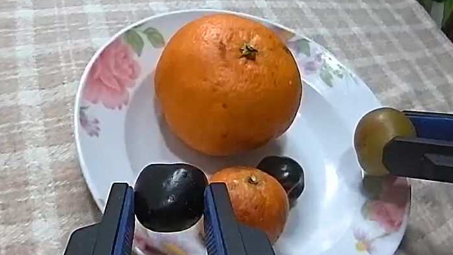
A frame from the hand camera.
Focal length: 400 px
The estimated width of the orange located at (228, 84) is 6.7cm.
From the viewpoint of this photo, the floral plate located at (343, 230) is 17.4cm away.
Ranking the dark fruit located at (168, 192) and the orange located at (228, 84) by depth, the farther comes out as the orange.
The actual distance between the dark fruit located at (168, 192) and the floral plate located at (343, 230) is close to 10.8cm.
